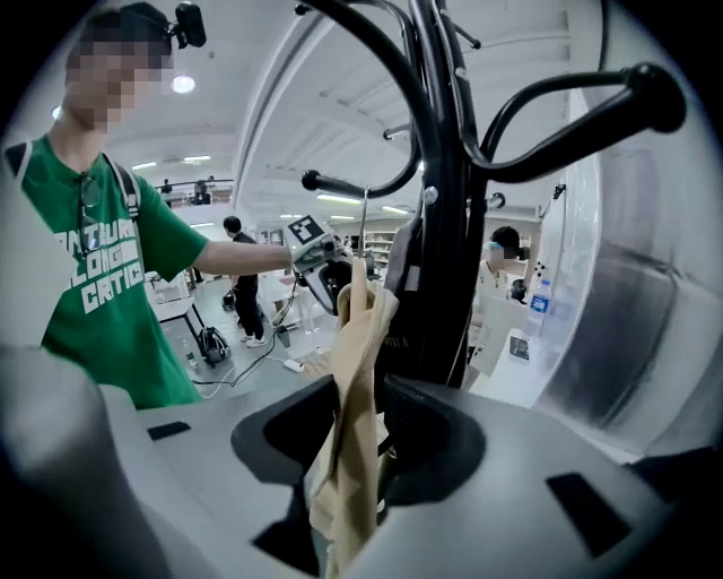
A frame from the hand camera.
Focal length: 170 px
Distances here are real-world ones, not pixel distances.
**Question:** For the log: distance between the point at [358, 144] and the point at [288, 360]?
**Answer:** 284 cm.

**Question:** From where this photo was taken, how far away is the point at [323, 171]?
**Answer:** 282 cm.

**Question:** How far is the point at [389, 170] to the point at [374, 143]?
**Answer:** 93 cm.

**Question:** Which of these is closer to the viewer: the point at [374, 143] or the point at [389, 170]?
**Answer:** The point at [374, 143].

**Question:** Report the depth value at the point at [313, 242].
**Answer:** 29 cm.

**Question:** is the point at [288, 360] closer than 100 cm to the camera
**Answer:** No.

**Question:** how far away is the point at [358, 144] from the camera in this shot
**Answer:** 188 cm.

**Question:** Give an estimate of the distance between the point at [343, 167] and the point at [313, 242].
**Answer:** 320 cm.

